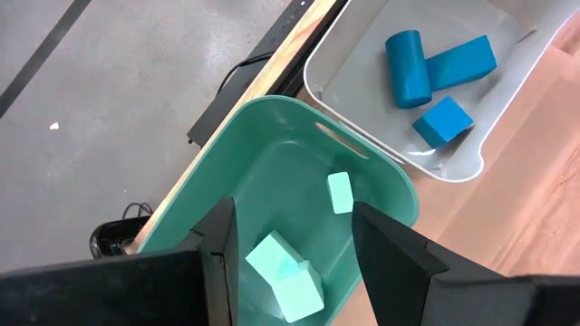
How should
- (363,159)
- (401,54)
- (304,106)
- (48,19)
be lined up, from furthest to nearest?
1. (48,19)
2. (401,54)
3. (363,159)
4. (304,106)

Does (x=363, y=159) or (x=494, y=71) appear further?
(x=494, y=71)

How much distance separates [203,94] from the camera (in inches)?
48.47

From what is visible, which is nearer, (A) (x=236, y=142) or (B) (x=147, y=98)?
(A) (x=236, y=142)

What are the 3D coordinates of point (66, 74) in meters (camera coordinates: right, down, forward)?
(-1.024, -0.414, 1.318)

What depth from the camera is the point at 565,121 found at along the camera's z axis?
26.0 centimetres

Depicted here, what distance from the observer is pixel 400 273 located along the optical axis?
0.229 feet

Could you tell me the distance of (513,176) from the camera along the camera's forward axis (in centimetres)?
26.0

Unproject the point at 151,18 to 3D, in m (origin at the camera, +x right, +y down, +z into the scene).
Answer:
(-0.625, -0.657, 1.298)

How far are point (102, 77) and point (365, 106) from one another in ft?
4.62

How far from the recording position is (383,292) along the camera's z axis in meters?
0.08

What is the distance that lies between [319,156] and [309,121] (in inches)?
2.21

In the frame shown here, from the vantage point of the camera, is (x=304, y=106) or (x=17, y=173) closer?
(x=304, y=106)

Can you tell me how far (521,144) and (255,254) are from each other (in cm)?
25.6

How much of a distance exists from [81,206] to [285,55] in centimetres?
134.2

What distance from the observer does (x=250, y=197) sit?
0.28 metres

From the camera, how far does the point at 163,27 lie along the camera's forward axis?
1286mm

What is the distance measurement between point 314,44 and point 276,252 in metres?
0.20

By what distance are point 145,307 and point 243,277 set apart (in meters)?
0.25

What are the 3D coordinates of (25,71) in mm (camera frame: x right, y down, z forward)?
(-1231, -434, 1344)

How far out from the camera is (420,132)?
10.45 inches

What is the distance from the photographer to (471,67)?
0.25m

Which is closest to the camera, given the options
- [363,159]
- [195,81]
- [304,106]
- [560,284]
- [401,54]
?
[560,284]
